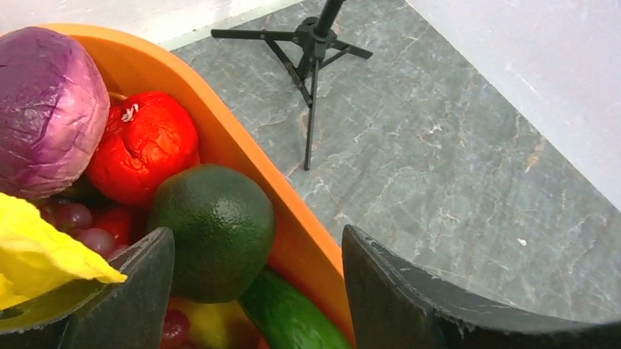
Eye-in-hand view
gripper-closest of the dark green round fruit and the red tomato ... the dark green round fruit
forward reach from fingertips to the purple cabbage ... 1.2 inches
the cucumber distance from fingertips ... 2.3 inches
